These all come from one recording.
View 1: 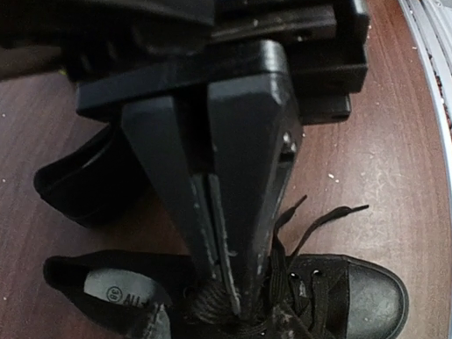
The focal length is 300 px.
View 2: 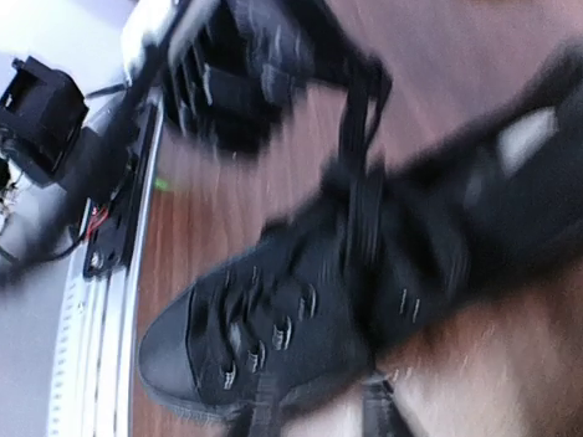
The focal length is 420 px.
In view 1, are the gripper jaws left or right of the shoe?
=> Right.
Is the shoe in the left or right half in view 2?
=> Right.
